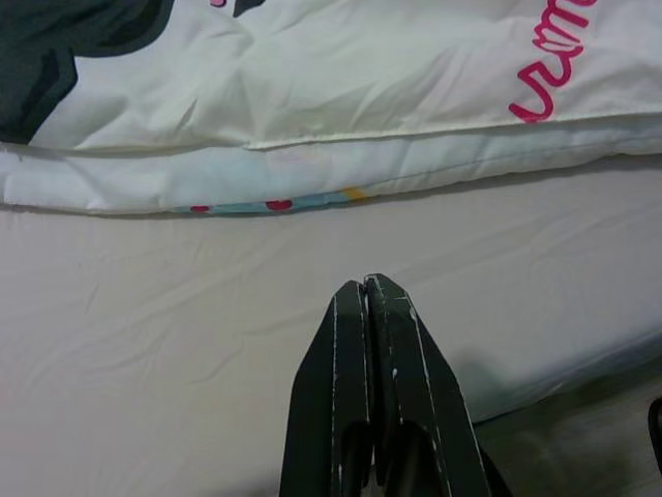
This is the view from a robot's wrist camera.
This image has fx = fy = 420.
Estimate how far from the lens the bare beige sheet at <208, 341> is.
~22.6 cm
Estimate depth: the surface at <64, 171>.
~24.0 cm
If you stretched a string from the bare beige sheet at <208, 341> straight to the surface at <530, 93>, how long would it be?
~20.7 cm
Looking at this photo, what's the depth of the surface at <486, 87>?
~20.4 cm
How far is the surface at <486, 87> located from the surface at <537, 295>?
~10.8 cm
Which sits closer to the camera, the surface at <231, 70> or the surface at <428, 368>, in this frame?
the surface at <428, 368>
